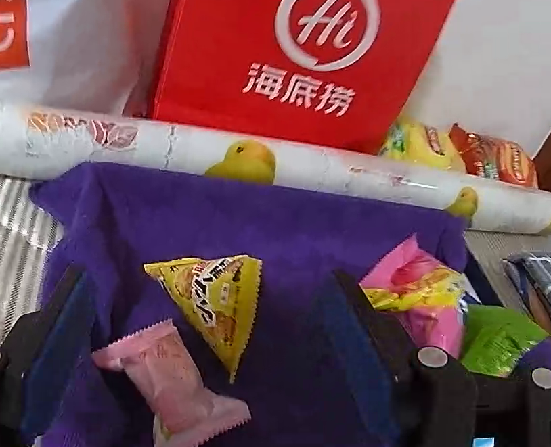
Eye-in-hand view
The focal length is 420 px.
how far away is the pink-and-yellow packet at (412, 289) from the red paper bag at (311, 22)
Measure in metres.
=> 0.21 metres
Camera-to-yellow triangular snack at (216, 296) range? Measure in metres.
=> 0.21 metres
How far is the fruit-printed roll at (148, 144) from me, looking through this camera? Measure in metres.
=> 0.27 metres
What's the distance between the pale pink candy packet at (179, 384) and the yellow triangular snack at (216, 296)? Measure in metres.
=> 0.05 metres
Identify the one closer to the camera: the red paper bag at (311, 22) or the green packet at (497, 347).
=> the green packet
